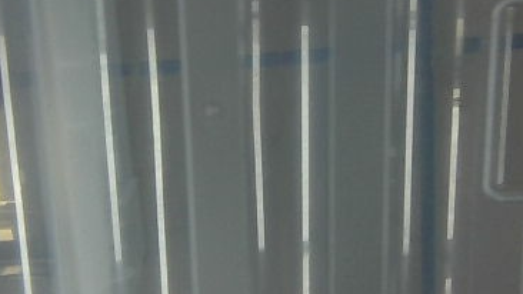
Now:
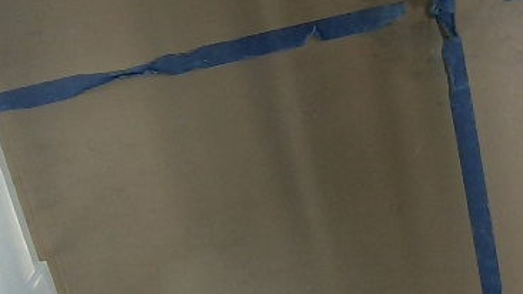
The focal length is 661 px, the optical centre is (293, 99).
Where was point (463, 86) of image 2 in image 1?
[429, 103]
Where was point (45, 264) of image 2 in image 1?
[135, 182]
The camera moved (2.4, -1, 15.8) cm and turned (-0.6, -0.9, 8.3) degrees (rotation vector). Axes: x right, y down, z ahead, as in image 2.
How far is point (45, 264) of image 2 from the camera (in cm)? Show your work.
Same point in image 1: (135, 182)
Lens distortion: small
Corrected for the turn = (135, 182) rotated by (0.6, 0.9, -8.3) degrees = (159, 196)
Parallax in x = 159 - 45 = 114 px
Pixels from centre = 159 - 293 = -134 px
Depth = (focal length · move right - pixels from centre · move ahead) / parallax = (661 · 2.4 - (-134) · 15.8) / 114 = (1586.4 - (-2117.2)) / 114 = 3703.6 / 114 = 32.5 cm
